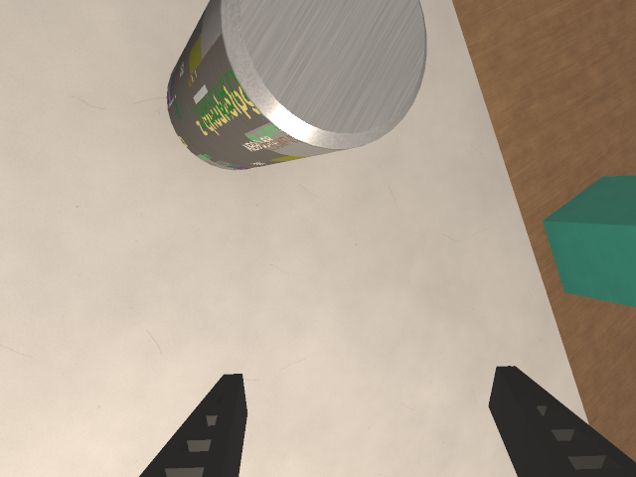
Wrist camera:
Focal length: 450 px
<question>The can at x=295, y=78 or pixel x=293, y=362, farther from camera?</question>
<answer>I think pixel x=293, y=362.</answer>
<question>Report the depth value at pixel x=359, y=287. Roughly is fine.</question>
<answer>28 centimetres, roughly.</answer>
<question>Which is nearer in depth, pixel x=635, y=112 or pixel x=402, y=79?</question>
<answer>That's pixel x=402, y=79.</answer>
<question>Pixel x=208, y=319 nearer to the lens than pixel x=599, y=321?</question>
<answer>Yes.</answer>
